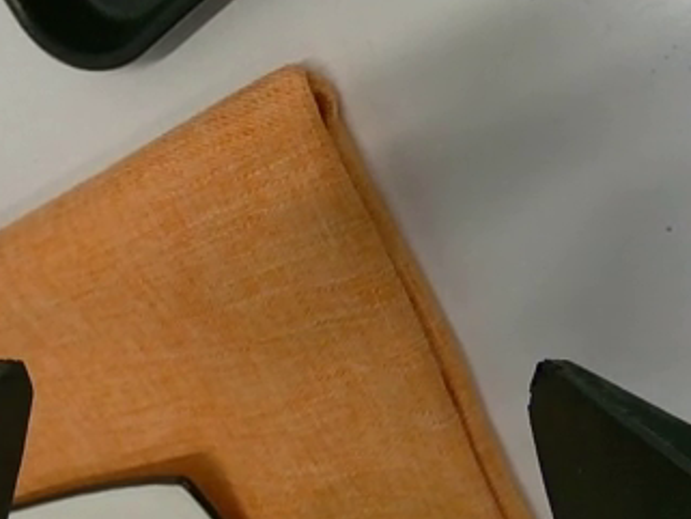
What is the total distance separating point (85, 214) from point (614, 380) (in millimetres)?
190

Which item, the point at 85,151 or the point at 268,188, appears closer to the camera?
the point at 268,188

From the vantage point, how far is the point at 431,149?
0.27 m

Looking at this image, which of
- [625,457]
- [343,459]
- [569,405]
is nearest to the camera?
[625,457]

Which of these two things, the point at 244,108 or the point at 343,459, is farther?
the point at 343,459

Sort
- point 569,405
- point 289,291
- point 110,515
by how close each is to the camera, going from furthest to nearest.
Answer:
point 110,515, point 289,291, point 569,405

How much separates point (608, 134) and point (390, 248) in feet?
0.24

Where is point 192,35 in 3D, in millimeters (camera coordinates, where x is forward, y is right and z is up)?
(288, -53, 77)

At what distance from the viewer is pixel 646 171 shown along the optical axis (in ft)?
0.79

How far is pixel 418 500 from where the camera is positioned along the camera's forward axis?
303 mm

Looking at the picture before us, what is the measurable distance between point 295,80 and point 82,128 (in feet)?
0.35

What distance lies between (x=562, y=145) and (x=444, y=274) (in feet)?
0.19

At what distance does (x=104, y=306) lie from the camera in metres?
0.32

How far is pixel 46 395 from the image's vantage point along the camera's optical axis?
0.36 meters

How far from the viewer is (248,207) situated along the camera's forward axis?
27.7 cm

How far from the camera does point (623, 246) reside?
0.824 ft

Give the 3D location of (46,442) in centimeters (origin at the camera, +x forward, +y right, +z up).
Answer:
(37.7, -13.6, -8.3)

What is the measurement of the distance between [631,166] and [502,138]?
0.04 meters

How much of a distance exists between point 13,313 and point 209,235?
0.362ft

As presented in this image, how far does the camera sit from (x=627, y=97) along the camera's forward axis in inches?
9.36

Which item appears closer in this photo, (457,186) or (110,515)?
(457,186)

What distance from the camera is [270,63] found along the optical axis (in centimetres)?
28.0

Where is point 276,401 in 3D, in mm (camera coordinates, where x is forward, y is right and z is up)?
(310, -26, -52)
